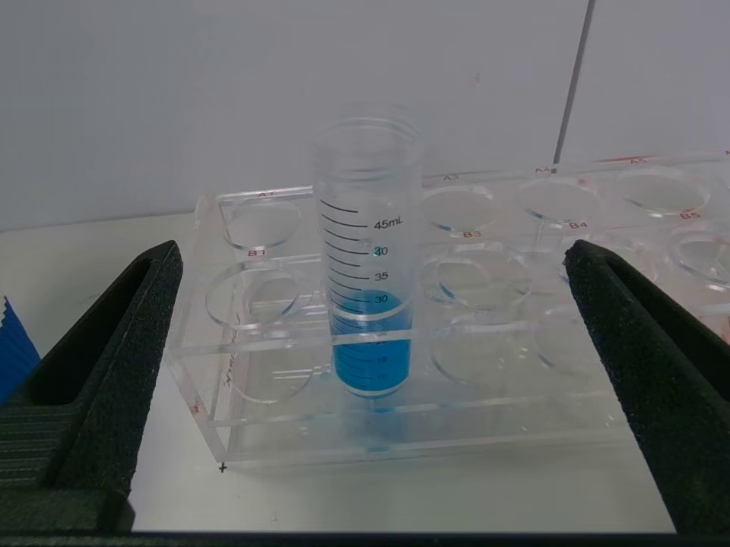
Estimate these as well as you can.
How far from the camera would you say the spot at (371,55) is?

approximately 11.0 in

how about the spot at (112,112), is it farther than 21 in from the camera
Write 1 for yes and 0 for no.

0

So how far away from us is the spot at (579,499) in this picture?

approximately 7.5 in

